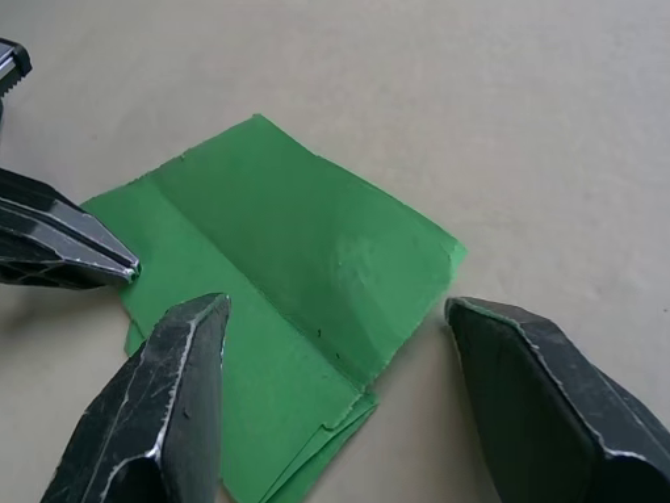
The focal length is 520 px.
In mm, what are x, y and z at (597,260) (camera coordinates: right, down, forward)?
(52, 2, 104)

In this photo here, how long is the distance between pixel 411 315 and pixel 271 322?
0.037m

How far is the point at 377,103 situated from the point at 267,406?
0.297 ft

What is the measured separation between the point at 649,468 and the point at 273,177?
0.384 feet

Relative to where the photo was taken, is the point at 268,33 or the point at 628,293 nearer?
the point at 628,293

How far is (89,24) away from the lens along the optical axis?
0.293 metres

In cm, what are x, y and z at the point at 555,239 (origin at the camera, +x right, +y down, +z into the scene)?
(4.6, -0.2, 11.0)

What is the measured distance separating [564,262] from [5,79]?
0.614ft

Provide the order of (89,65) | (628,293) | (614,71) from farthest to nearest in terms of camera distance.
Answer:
(89,65), (614,71), (628,293)

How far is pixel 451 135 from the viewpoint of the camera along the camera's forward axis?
0.438 feet

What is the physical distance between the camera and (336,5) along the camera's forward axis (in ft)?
0.609

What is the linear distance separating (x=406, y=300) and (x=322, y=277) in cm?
2.6

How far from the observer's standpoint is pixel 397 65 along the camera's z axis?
156 mm

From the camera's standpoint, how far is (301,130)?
0.159 m

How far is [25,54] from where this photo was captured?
0.582 feet

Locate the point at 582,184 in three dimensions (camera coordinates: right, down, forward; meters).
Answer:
(0.053, -0.014, 0.113)

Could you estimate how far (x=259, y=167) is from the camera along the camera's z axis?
0.519ft

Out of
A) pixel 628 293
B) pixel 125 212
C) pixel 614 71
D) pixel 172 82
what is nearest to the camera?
pixel 628 293

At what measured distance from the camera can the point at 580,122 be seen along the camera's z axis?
12.0cm

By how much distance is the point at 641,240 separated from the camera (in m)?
0.102

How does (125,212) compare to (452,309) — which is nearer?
(452,309)

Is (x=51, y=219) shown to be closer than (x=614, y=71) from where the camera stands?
No
